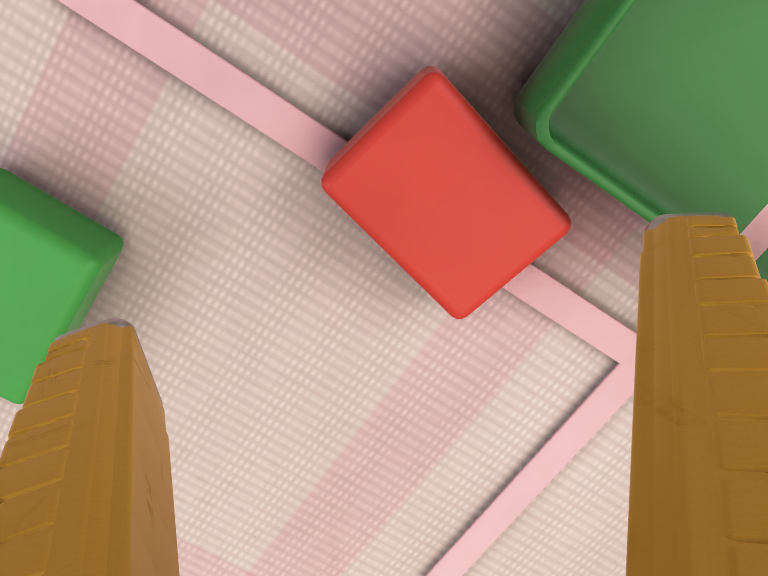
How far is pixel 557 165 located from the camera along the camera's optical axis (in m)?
0.279

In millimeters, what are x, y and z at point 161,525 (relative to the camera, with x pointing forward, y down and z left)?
(116, 40, 38)

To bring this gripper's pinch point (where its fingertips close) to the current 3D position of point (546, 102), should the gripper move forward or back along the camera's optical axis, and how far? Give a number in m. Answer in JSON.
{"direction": "forward", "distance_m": 0.054}

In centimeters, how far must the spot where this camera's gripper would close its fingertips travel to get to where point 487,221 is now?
9.8

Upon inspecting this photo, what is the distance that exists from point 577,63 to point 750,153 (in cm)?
10.3

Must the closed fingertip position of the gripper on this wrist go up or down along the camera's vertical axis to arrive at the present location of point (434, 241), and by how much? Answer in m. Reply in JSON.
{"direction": "up", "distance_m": 0.025}

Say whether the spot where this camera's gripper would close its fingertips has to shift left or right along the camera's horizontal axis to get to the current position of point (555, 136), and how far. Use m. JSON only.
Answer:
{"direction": "right", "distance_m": 0.066}

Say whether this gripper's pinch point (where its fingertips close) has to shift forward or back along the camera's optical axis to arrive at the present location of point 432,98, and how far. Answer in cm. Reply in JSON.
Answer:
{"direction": "forward", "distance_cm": 6.8}

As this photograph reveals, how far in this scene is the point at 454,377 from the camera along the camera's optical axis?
31.7cm

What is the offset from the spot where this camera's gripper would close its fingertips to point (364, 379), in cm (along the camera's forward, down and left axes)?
(15.0, 3.5, 1.1)

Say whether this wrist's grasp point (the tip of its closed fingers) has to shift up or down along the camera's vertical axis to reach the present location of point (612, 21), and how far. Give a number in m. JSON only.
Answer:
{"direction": "up", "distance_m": 0.091}

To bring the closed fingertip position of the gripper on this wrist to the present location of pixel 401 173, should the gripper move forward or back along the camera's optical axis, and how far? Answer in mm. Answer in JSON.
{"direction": "forward", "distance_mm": 78}

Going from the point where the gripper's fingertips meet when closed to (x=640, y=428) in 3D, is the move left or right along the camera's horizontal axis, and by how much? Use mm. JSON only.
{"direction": "right", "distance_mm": 32}

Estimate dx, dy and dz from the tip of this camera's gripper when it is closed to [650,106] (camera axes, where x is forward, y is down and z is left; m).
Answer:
(0.098, -0.079, -0.103)

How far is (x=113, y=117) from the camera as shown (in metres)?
0.273

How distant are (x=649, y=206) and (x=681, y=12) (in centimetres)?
7.2

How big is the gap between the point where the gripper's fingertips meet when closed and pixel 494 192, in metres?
0.099

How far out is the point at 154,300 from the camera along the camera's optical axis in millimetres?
304

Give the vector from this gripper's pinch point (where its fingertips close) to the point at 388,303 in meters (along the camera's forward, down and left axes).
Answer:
(0.135, -0.001, 0.000)

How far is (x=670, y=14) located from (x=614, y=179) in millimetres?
63
